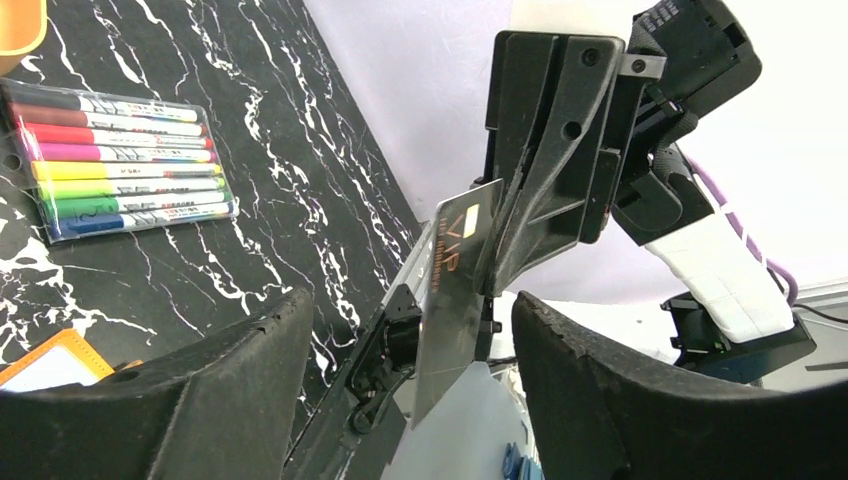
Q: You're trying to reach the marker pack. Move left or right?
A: Left
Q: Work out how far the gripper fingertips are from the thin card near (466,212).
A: 3.5cm
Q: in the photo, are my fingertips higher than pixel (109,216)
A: No
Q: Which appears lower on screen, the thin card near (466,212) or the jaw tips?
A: The jaw tips
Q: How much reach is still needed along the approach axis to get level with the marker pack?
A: 15.6cm
